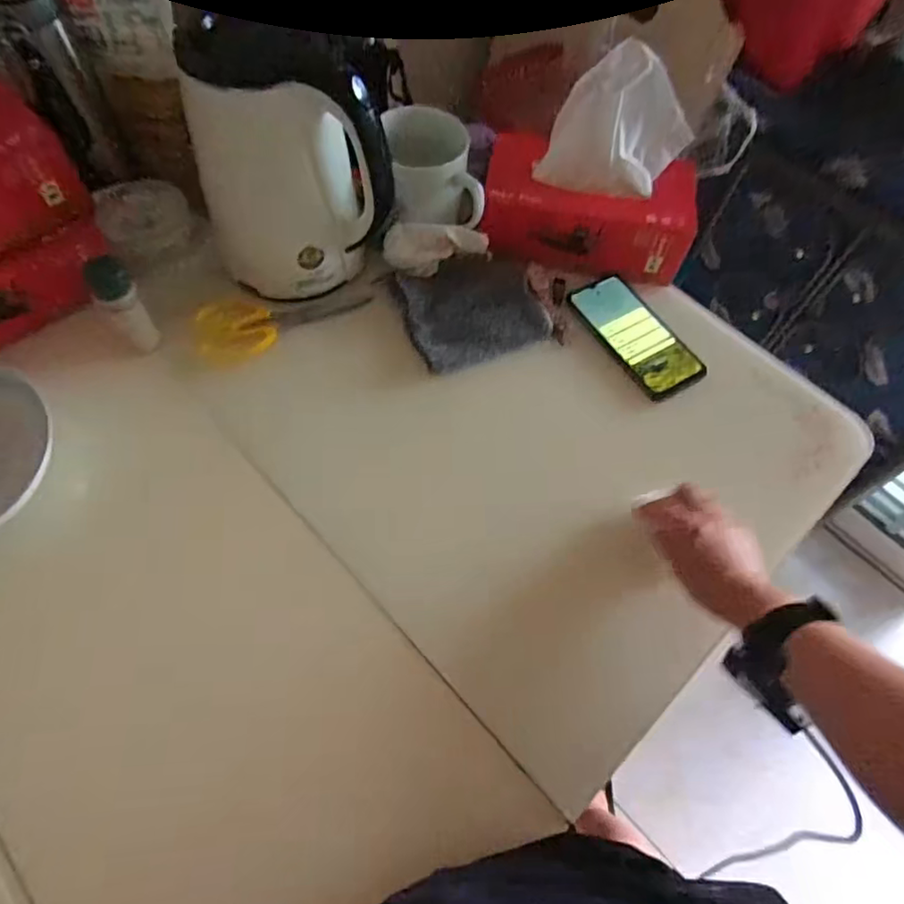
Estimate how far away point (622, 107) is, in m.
0.594
